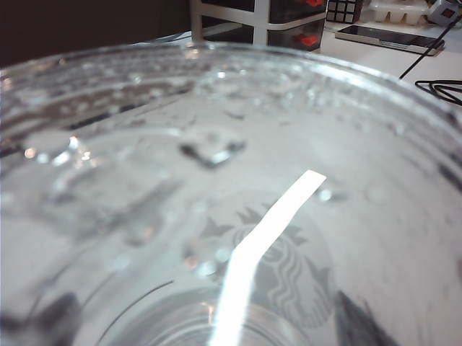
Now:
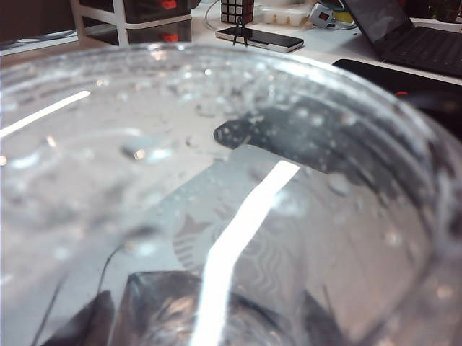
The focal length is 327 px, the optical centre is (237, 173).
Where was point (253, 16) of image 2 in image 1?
[361, 14]
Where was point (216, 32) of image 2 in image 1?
[337, 32]
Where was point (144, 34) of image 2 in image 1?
[285, 36]
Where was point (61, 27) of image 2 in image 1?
[179, 28]
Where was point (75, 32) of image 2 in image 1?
[189, 35]
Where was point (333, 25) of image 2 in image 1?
[454, 23]
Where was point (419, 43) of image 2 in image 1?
out of view
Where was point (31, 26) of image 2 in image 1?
[150, 27]
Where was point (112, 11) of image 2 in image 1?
[252, 10]
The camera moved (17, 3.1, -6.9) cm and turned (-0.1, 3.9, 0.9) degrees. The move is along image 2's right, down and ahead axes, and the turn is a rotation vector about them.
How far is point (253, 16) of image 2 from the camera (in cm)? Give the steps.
In image 1: (361, 14)
Lens distortion: small
Without the rotation = (361, 14) rotated by (0.1, -3.9, -0.9) degrees = (334, 15)
Disparity in x = 334 - 253 = 81 px
Pixels from centre = 334 - 237 = 97 px
Depth = (focal length * move right - pixels from centre * move ahead) / disparity = (327 * 17 - 97 * (-6.9)) / 81 = (5559 - (-669.3)) / 81 = 6228.3 / 81 = 76.9 cm
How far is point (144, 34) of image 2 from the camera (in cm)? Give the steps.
In image 1: (285, 36)
Lens distortion: small
Without the rotation = (285, 36) rotated by (0.1, -3.9, -0.9) degrees = (260, 36)
Disparity in x = 260 - 144 = 116 px
Pixels from centre = 260 - 237 = 23 px
Depth = (focal length * move right - pixels from centre * move ahead) / disparity = (327 * 17 - 23 * (-6.9)) / 116 = (5559 - (-158.7)) / 116 = 5717.7 / 116 = 49.3 cm
